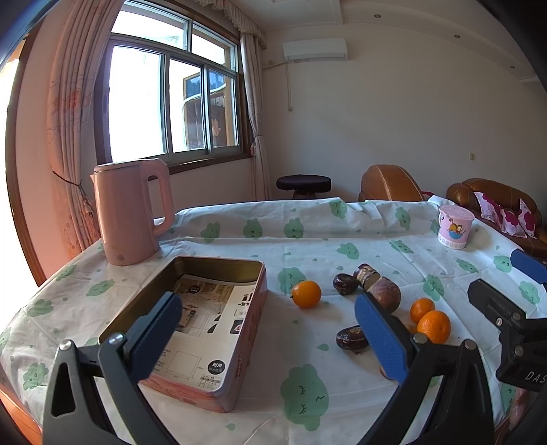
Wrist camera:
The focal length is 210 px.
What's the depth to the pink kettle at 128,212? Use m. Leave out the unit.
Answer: 0.361
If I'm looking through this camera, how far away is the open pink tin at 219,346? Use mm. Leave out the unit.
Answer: 209
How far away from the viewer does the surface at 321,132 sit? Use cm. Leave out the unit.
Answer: 228.6
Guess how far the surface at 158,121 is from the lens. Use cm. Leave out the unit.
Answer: 121.6
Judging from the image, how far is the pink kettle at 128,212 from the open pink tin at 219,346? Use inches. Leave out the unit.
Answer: 12.8
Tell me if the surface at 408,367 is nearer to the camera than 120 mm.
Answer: yes
